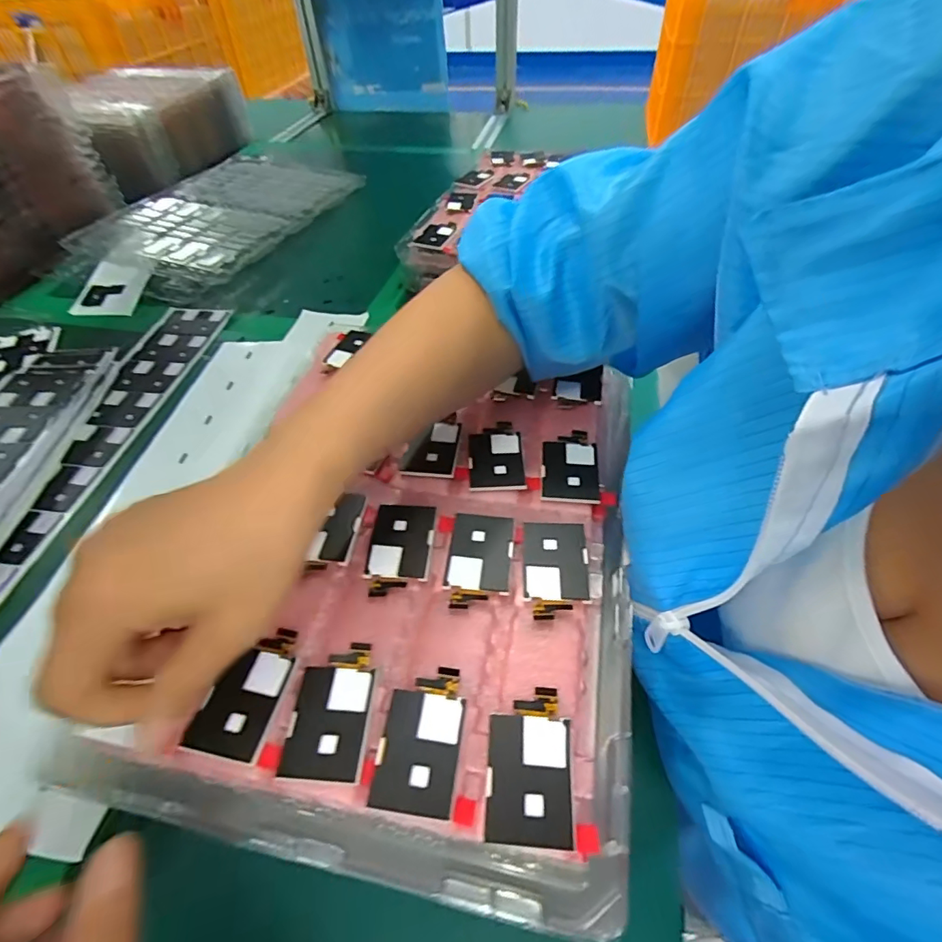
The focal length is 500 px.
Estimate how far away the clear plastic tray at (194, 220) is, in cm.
69.5
